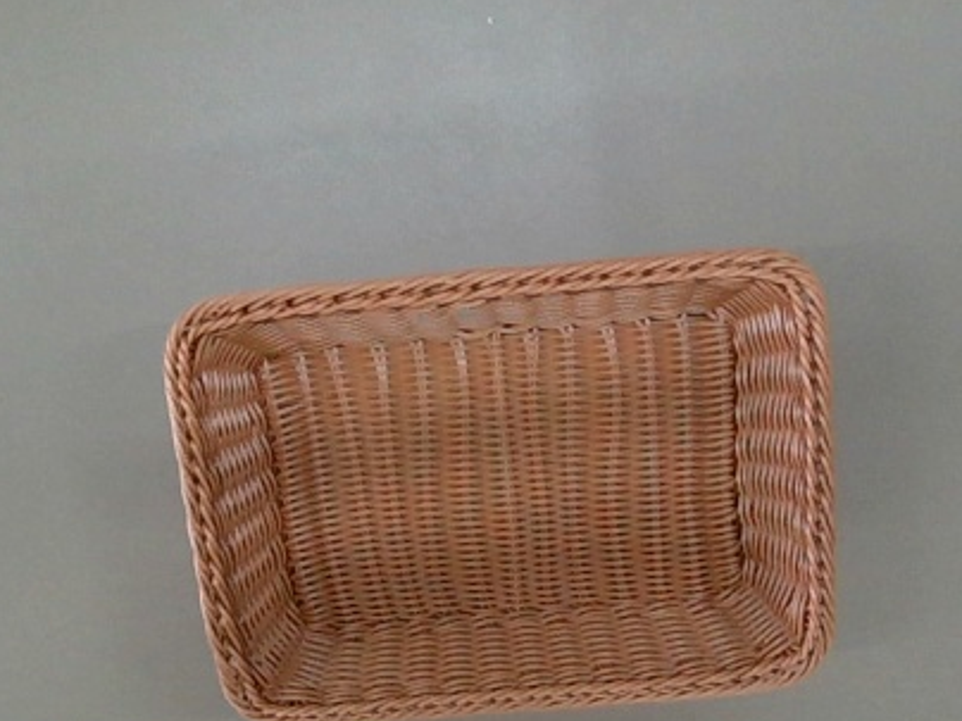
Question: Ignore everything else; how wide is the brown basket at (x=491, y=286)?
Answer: 24.2 centimeters

